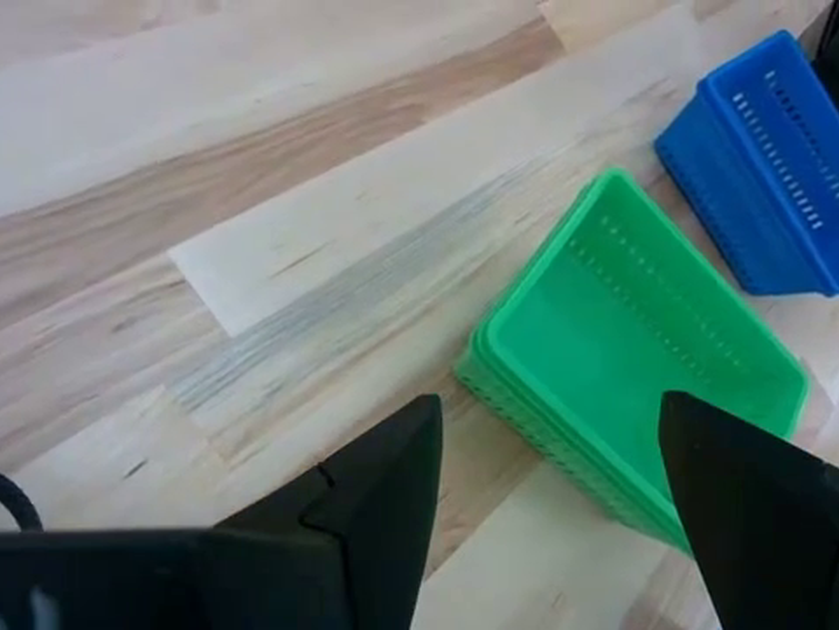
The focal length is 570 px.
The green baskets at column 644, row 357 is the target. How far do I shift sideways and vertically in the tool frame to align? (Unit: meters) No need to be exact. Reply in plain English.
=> To center the green baskets at column 644, row 357 on the tool axis, the gripper moves 0.07 meters right and 0.07 meters down.
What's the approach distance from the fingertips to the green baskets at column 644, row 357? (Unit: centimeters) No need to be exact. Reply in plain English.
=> For the fingertips to be even with the green baskets at column 644, row 357, the arm must advance 19 centimeters.
